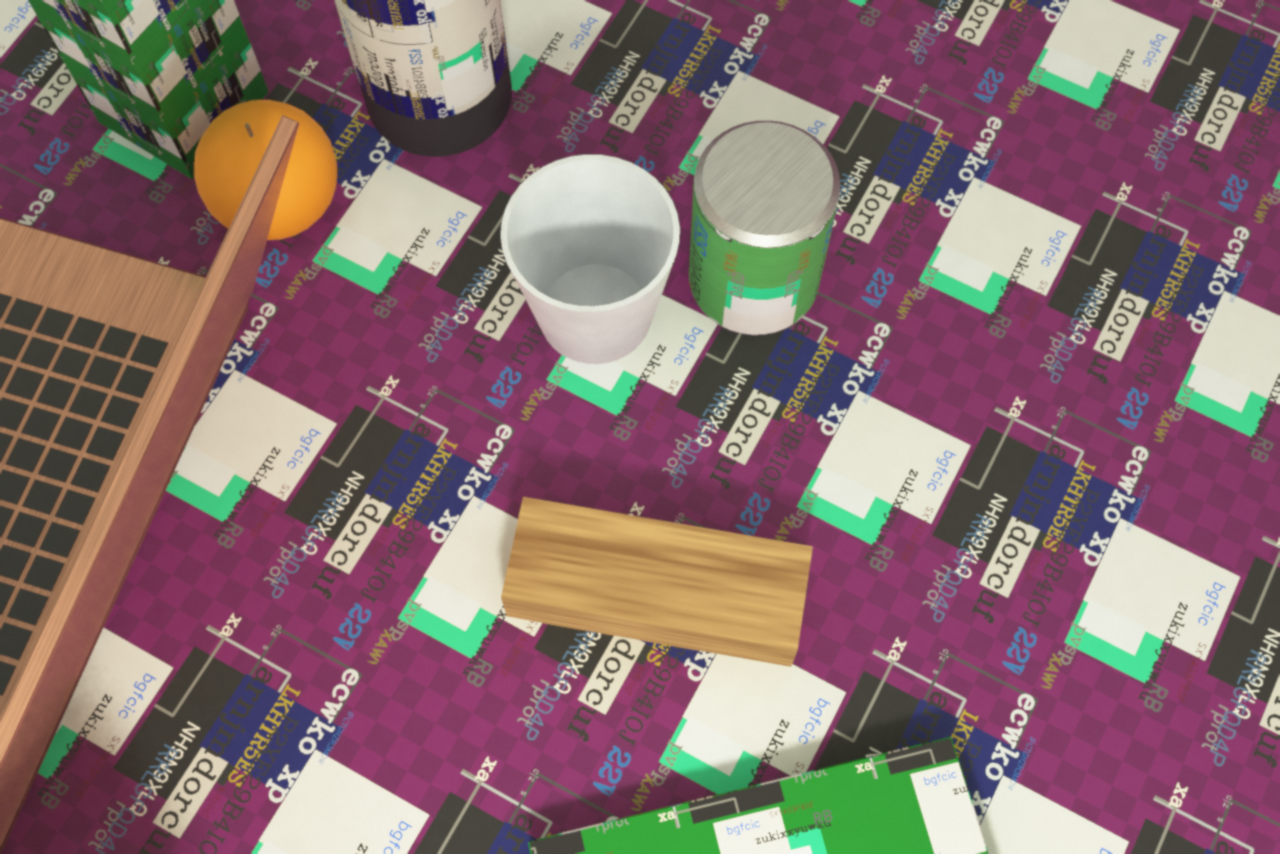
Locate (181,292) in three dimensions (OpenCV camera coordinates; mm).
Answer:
(-257, -75, 876)

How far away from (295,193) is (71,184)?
16.0cm

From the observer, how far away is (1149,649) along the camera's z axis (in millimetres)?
809

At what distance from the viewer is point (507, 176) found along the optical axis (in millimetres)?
917

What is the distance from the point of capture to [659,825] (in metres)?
0.754

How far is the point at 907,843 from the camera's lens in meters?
0.750

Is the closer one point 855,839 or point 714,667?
point 855,839

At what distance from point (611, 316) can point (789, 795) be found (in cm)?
25.2

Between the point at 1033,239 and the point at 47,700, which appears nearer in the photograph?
the point at 47,700

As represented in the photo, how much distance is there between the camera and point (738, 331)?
0.872 m

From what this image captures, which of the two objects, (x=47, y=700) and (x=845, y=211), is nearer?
(x=47, y=700)

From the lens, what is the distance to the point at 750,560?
79.0 centimetres

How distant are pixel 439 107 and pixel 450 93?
0.043 feet

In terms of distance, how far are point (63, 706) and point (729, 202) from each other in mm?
420

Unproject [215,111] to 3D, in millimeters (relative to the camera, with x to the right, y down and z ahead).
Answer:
(-244, -181, 899)

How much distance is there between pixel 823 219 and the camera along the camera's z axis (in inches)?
30.82

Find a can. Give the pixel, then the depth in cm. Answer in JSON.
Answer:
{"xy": [761, 225], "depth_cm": 77.9}

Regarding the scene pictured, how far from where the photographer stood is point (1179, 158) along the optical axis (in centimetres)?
92.0
